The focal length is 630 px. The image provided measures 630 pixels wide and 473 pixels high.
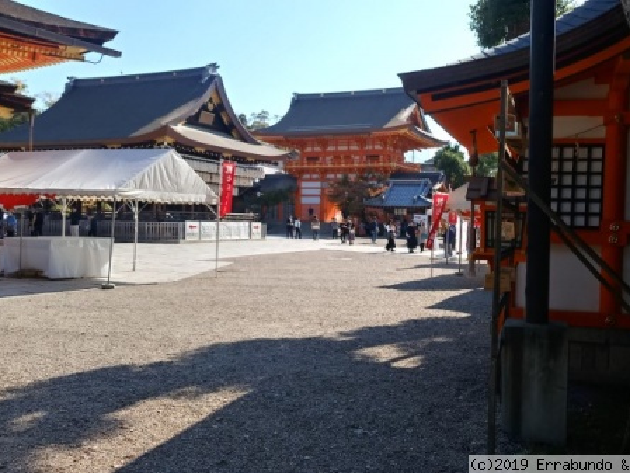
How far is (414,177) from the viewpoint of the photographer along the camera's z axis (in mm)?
47501

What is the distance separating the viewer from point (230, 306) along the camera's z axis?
10.8 metres

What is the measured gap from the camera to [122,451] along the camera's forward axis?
400cm

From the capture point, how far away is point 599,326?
5.81 m

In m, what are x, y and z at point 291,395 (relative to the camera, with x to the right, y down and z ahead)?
(-0.20, 1.35, 5.34)

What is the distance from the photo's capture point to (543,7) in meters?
4.23

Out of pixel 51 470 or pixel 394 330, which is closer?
pixel 51 470

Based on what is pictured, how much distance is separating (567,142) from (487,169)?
41857mm

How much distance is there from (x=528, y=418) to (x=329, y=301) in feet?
25.0

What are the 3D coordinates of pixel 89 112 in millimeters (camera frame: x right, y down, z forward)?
(-14139, -7743, 40043)

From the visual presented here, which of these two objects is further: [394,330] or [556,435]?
[394,330]

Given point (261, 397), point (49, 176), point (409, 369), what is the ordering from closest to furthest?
point (261, 397)
point (409, 369)
point (49, 176)

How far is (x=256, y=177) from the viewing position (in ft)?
132

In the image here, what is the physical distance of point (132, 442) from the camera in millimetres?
4144

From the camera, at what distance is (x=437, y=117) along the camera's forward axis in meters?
6.90

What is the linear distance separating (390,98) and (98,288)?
40.9 m

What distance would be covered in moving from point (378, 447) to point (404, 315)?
20.1ft

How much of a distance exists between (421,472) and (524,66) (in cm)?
382

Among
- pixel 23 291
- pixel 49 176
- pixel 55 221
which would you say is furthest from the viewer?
pixel 55 221

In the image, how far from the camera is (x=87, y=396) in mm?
5189

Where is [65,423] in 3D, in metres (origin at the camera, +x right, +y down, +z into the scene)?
(-1.75, 1.31, 4.50)

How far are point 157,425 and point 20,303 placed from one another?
6.95 m
